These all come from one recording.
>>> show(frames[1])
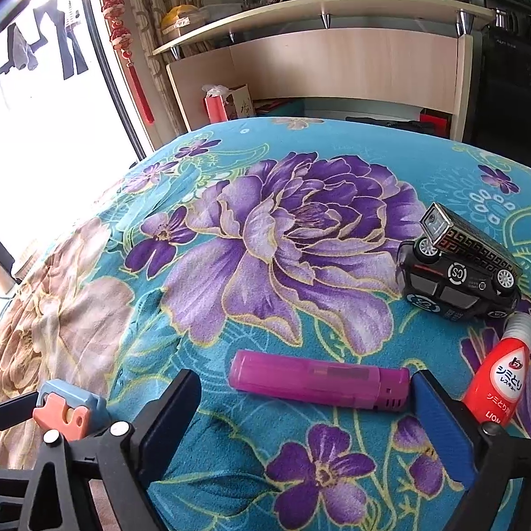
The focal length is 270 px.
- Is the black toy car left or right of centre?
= right
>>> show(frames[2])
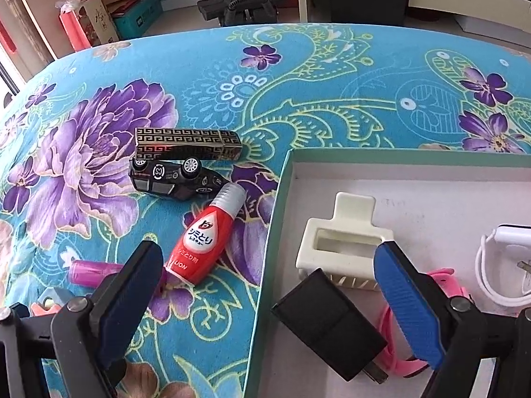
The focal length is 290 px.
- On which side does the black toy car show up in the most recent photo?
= left
